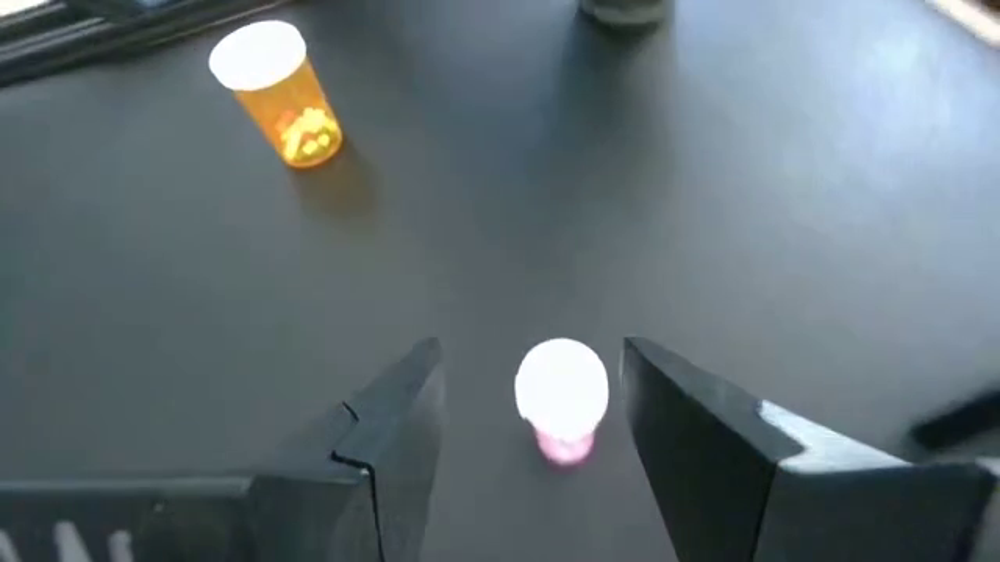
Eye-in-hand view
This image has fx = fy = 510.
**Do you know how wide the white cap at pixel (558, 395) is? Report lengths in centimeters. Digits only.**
2.7

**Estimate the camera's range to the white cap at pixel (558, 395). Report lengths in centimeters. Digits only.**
14.7

